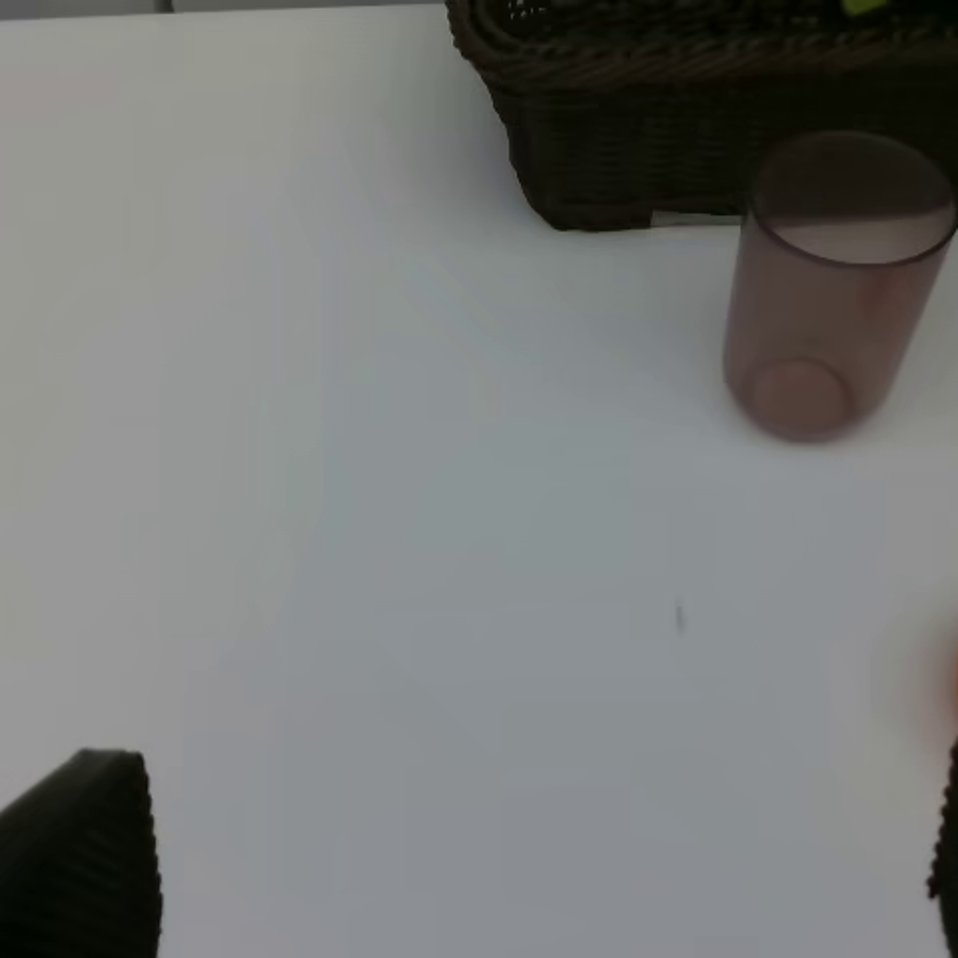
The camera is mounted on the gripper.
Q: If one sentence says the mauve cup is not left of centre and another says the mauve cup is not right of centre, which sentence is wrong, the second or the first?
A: the second
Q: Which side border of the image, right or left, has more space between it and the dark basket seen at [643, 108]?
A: left
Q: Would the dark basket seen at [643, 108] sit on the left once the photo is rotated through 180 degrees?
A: yes
